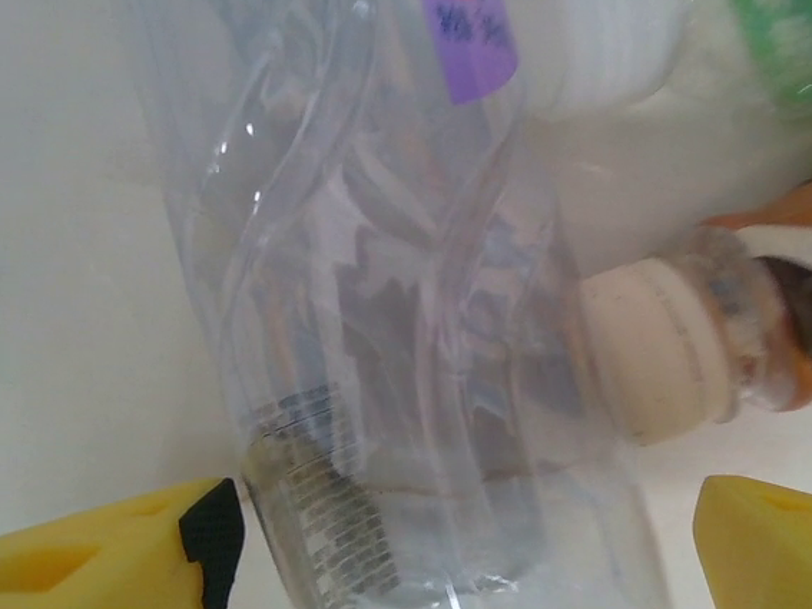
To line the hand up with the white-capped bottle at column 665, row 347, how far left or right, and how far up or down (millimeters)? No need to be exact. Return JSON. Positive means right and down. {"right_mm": 31, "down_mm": -26}
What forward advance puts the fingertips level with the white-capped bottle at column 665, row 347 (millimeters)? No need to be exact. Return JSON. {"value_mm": 8}
